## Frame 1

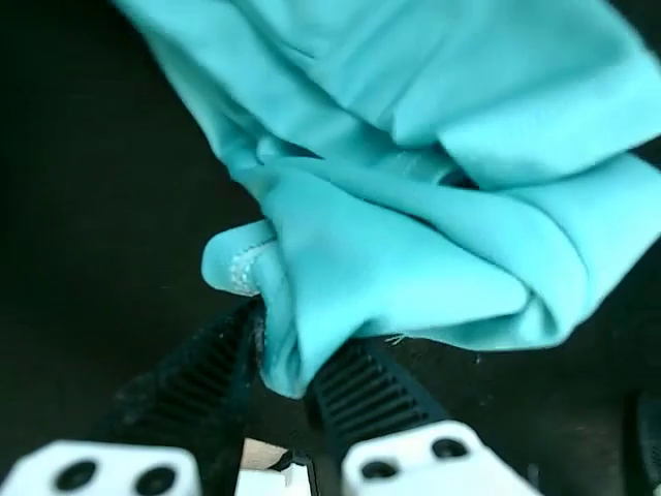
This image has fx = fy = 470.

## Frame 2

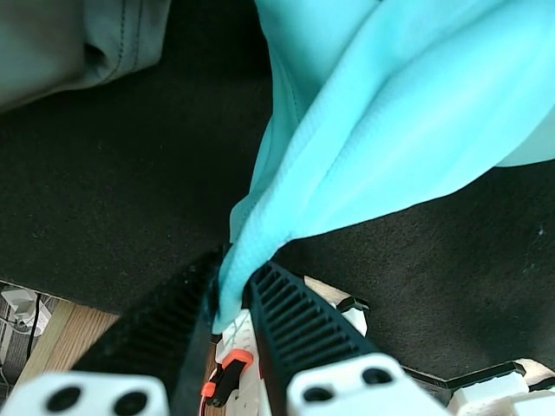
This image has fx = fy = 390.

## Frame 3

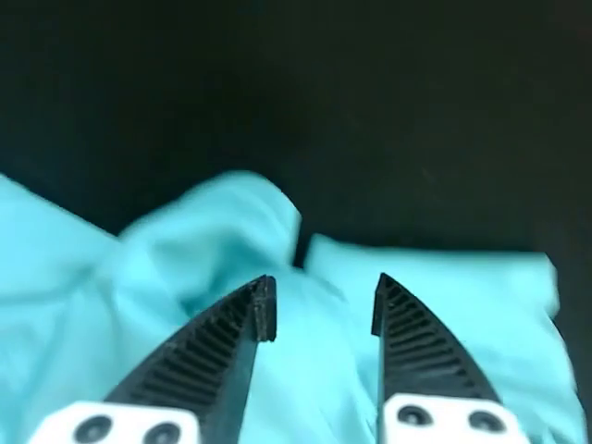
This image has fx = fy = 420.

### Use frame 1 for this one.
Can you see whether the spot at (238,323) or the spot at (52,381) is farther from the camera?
the spot at (52,381)

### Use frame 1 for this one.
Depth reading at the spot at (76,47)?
20.9 centimetres

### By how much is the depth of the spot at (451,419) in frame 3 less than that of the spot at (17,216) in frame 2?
16.2 centimetres

